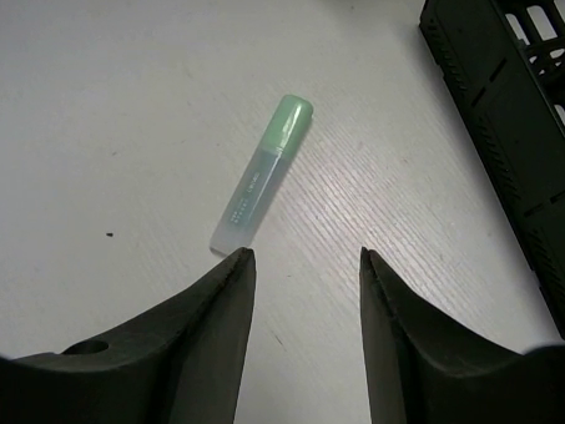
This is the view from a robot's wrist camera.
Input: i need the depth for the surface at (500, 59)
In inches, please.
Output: 10.7 inches
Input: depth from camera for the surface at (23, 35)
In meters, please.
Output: 0.381 meters
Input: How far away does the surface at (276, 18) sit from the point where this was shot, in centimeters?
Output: 37.4 centimeters
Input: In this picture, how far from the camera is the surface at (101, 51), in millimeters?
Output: 375 millimeters
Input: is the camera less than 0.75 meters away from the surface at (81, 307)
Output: Yes
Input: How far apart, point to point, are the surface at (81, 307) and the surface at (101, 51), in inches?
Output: 7.4 inches
